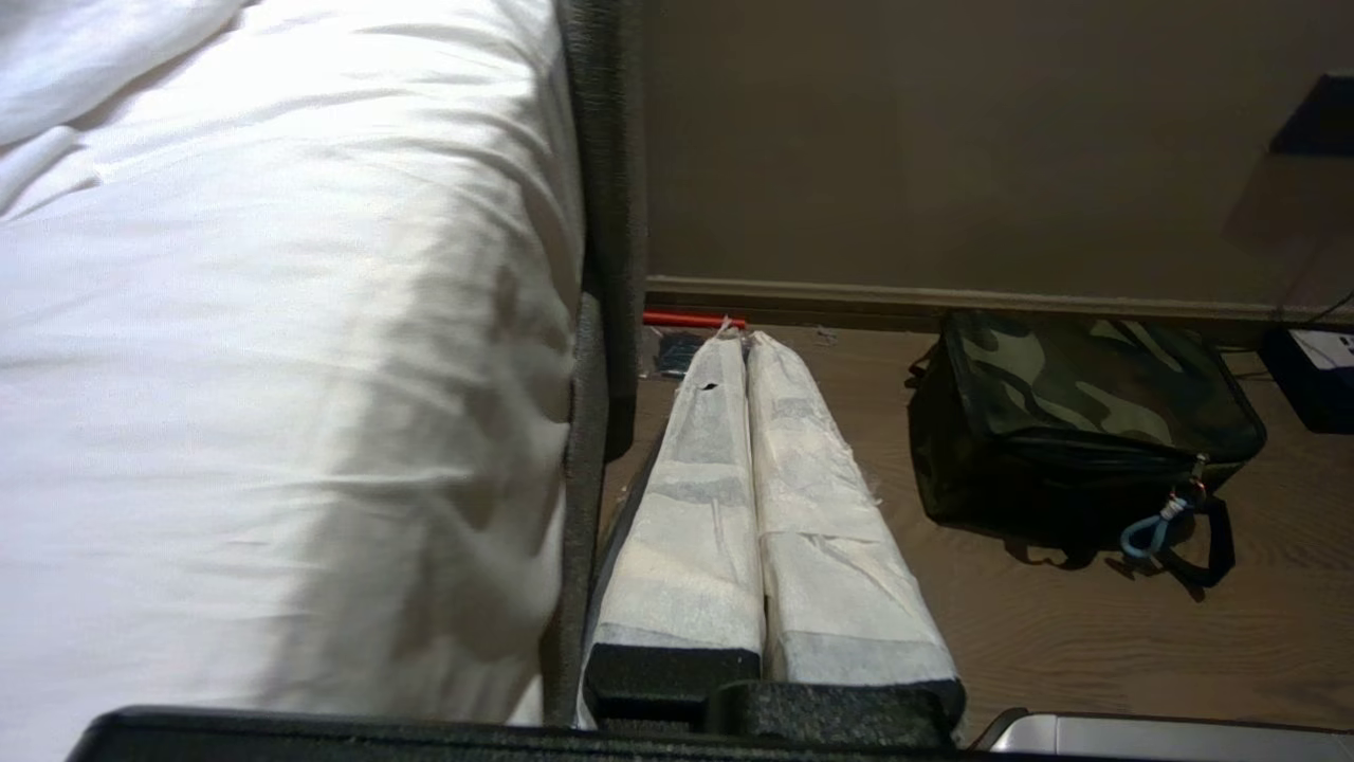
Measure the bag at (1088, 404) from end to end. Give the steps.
True span: about 27.0 cm
Opposite edges: (1060, 547), (1106, 320)
Span in the image = sqrt((1106 - 1060)^2 + (547 - 320)^2) = 232 px
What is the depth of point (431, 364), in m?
0.261
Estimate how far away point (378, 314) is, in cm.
25.1
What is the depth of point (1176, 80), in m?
0.737
